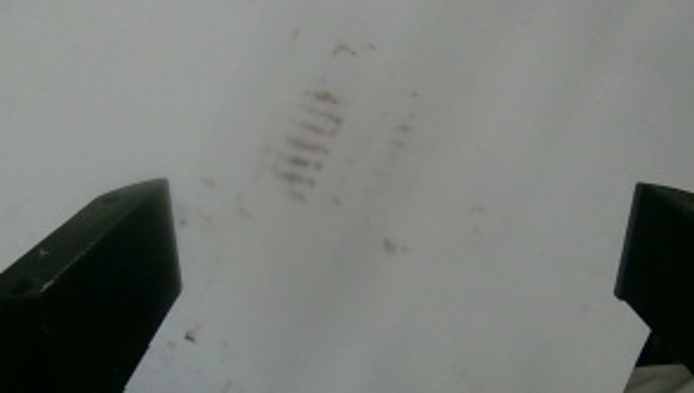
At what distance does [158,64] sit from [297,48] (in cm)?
9.7

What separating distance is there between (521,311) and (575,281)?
3.8cm

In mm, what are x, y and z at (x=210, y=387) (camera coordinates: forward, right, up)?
(336, -89, -125)

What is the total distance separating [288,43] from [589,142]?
202mm

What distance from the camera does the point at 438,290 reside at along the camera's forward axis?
32.1 centimetres

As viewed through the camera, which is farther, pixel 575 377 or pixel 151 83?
pixel 151 83

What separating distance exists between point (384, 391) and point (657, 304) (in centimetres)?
25.7

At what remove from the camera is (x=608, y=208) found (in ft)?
1.021

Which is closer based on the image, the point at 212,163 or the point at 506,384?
the point at 506,384

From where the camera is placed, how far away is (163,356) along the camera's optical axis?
340 millimetres

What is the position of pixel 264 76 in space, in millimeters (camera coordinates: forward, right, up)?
(338, -55, 80)

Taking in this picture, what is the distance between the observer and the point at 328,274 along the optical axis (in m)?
0.329

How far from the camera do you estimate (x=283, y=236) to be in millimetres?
333

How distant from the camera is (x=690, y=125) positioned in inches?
12.11

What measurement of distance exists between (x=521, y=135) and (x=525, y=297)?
3.96 inches

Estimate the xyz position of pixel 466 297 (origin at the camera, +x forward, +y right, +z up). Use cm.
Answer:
(31.9, 7.4, -6.3)

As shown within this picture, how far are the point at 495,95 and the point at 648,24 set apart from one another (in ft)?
0.337

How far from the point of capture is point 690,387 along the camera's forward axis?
45.5 centimetres

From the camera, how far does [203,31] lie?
13.59 inches

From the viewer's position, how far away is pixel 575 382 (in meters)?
0.310
